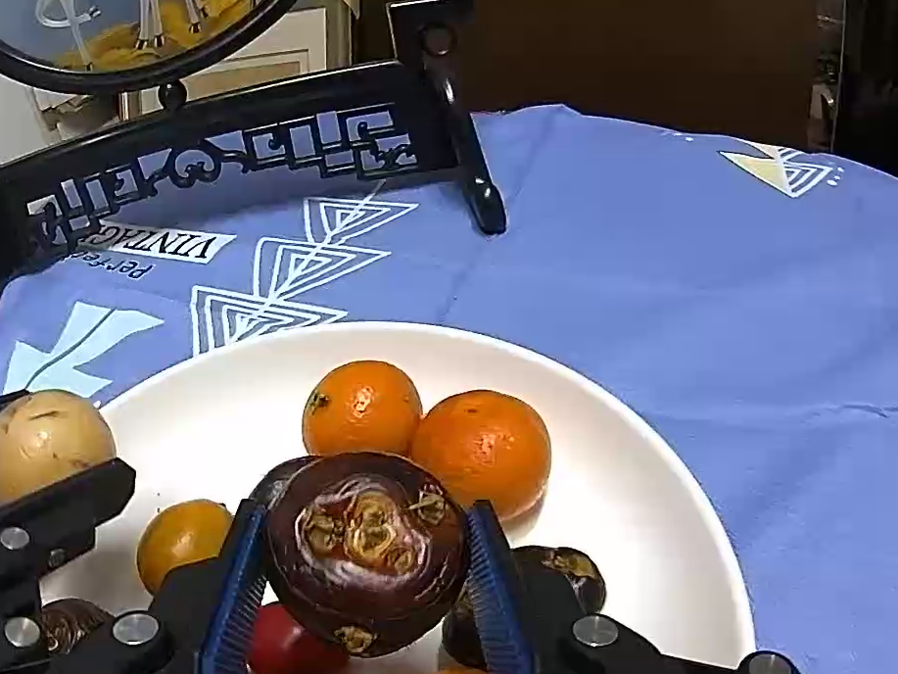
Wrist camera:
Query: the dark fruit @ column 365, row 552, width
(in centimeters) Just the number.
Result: 3.9
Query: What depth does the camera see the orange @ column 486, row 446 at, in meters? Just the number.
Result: 0.179
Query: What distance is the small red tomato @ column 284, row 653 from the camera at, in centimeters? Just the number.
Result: 14.9
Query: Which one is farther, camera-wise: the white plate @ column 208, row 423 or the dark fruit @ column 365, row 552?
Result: white plate
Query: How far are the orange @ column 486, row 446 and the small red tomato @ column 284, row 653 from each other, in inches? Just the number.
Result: 3.3
